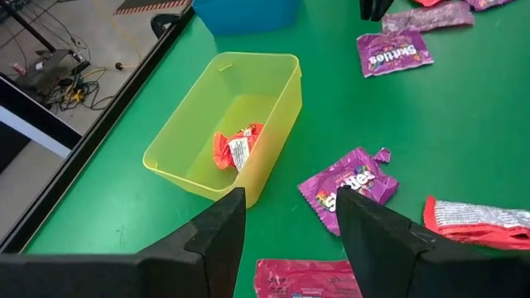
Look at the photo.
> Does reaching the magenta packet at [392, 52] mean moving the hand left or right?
right
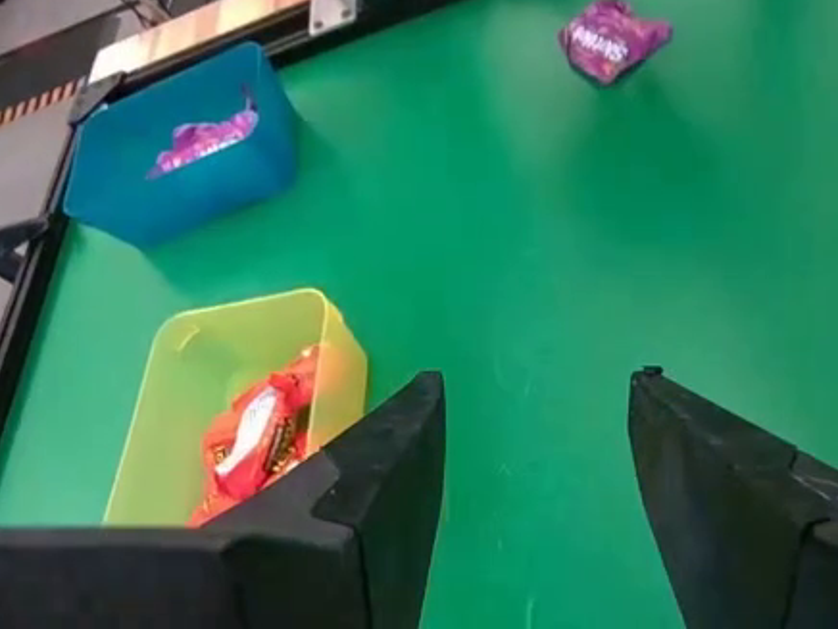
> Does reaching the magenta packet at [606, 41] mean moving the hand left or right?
right
